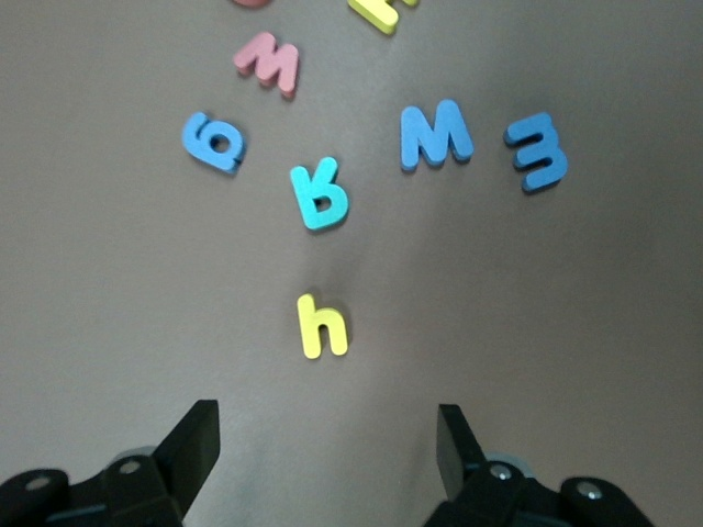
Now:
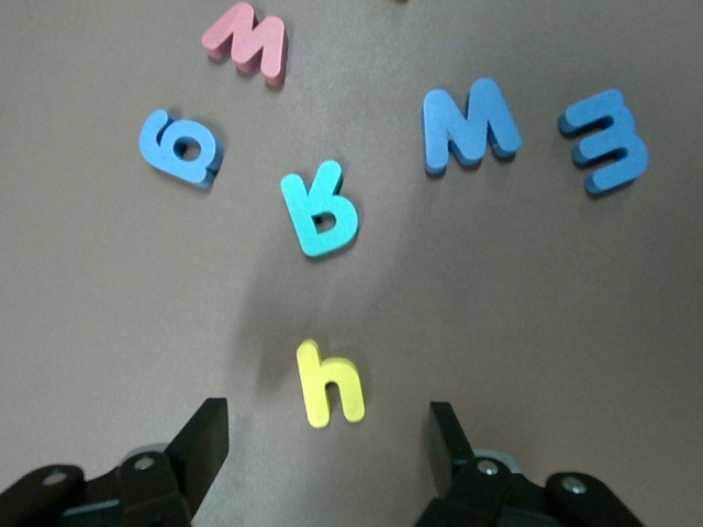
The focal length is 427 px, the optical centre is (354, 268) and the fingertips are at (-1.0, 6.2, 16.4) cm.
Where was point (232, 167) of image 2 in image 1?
[253, 159]
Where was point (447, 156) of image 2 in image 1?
[418, 158]
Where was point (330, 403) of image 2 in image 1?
[321, 341]
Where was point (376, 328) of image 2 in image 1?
[359, 287]
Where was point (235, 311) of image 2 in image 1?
[251, 269]
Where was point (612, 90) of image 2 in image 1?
[543, 113]
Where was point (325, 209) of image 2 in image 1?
[323, 194]
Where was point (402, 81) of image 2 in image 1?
[386, 98]
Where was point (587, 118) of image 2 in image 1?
[523, 133]
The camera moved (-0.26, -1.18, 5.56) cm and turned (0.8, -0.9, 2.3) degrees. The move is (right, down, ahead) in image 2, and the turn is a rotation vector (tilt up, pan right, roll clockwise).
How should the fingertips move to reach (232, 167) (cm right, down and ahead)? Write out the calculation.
Same point in image 1: (253, 159)
Lens distortion: small
Without the rotation = (253, 159) rotated by (-0.8, 0.9, -2.3) degrees = (256, 170)
Disparity in x = 256 - 232 = 24 px
Pixels from centre = 256 - 354 = -98 px
Depth = (focal length · move right - pixels from centre · move ahead) / disparity = (427 · (-0.26) - (-98) · 5.56) / 24 = (-111.02 - (-544.88)) / 24 = 433.86 / 24 = 18.1 cm
Right of the camera = (x - centre x) · depth / focal length = (232 - 354) · 18.1 / 427 = -5.2 cm
Down from the camera = (y - centre y) · depth / focal length = (167 - 268) · 18.1 / 427 = -4.3 cm
Offset = (right, down, depth) - fingertips = (-5.2, -4.3, 18.1) - (-1.0, 6.2, 16.4) = (-4.2, -10.5, 1.7) cm
Would the fingertips close on that exact spot? no
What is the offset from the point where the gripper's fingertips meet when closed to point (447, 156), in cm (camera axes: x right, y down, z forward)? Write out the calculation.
Same point in image 1: (418, 158)
Lens distortion: small
Without the rotation = (418, 158) rotated by (-0.8, 0.9, -2.3) degrees = (420, 161)
Disparity in x = 420 - 447 = -27 px
Pixels from centre = 420 - 354 = 66 px
Depth = (focal length · move right - pixels from centre · move ahead) / disparity = (427 · (-0.26) - 66 · 5.56) / (-27) = (-111.02 - 366.96) / (-27) = -477.98 / (-27) = 17.7 cm
Right of the camera = (x - centre x) · depth / focal length = (447 - 354) · 17.7 / 427 = 3.9 cm
Down from the camera = (y - centre y) · depth / focal length = (156 - 268) · 17.7 / 427 = -4.6 cm
Offset = (right, down, depth) - fingertips = (3.9, -4.6, 17.7) - (-1.0, 6.2, 16.4) = (4.9, -10.8, 1.3) cm
Would the fingertips close on that exact spot? no
